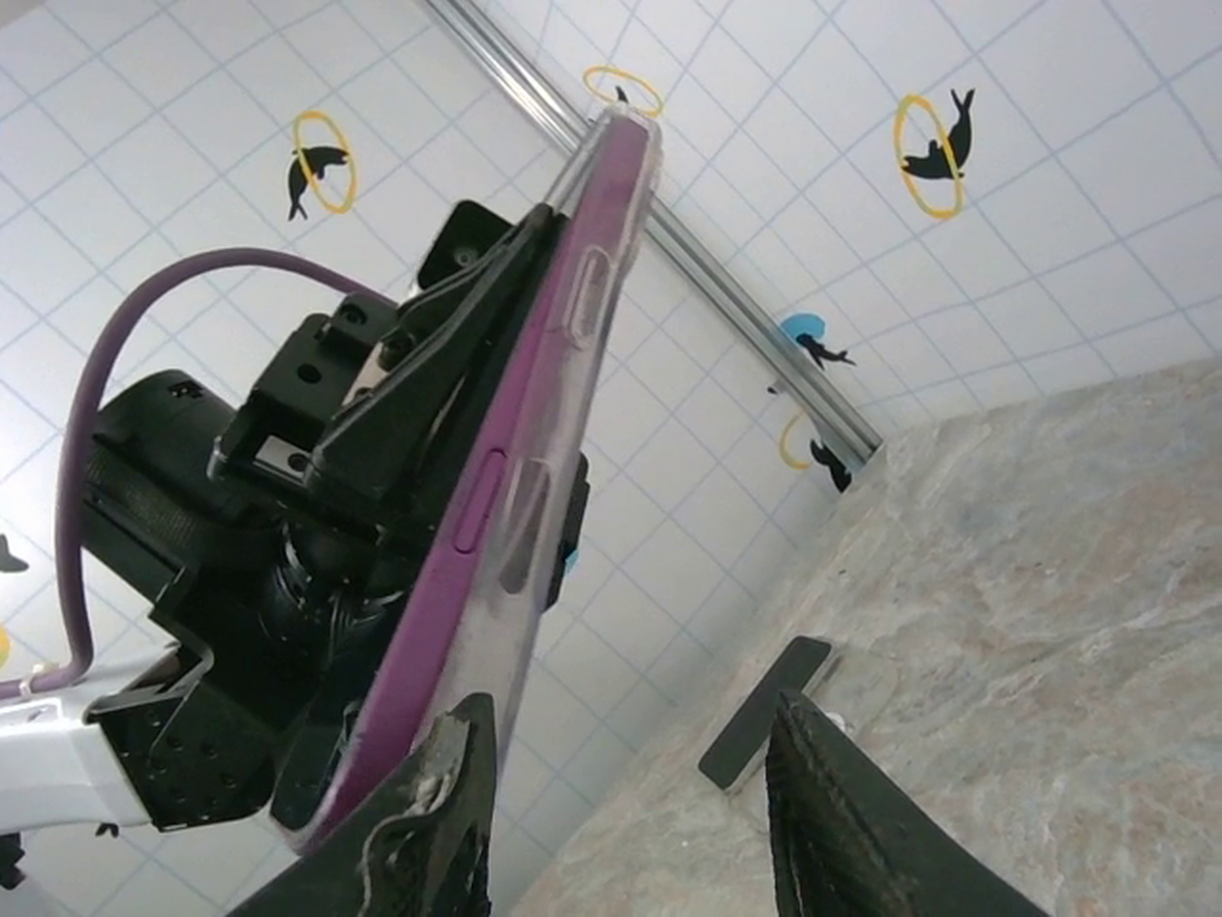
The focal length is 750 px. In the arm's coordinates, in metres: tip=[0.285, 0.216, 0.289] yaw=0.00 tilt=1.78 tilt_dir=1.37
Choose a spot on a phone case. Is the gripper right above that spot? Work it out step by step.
Phone case: pixel (501, 478)
Spot straight below the gripper: below the picture
Error right in the picture: about 0.006 m
Error up in the picture: about 0.020 m
Picture right, in the arm's axes = (cos(yaw), sin(yaw)) = (cos(0.00), sin(0.00)) = (1.000, 0.000)
Picture up, in the arm's axes = (-sin(yaw), cos(yaw)) = (0.000, 1.000)
Move = error right * picture right + error up * picture up = 0.006 * (1.000, 0.000) + 0.020 * (0.000, 1.000) = (0.006, 0.020) m
Target = tip + move = (0.285, 0.216) + (0.006, 0.020) = (0.291, 0.236) m
Length of the move = sqrt(0.006^2 + 0.020^2) = 0.021 m
Lined up (within 0.02 m)? 0.021 >= 0.02, so no
